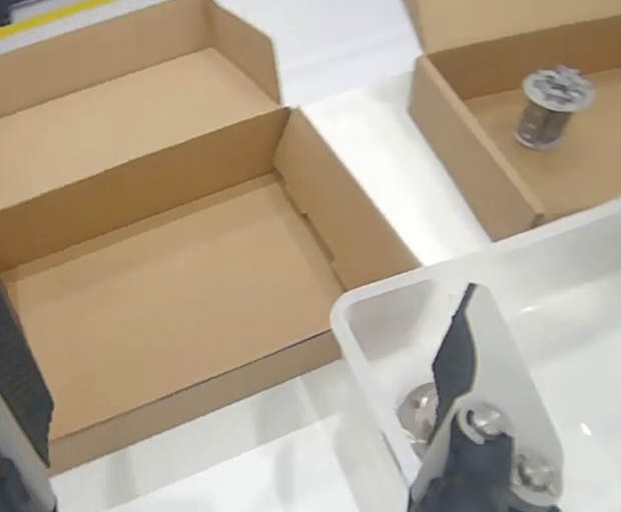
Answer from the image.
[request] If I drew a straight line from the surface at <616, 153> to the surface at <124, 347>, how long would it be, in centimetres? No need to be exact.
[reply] 48cm
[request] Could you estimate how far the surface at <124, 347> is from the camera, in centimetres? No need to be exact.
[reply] 36cm
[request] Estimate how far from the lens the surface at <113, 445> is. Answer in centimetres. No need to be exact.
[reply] 30cm
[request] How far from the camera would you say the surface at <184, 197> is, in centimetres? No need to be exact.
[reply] 45cm
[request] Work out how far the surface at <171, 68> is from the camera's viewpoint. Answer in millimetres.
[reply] 532mm
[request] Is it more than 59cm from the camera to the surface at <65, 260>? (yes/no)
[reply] no
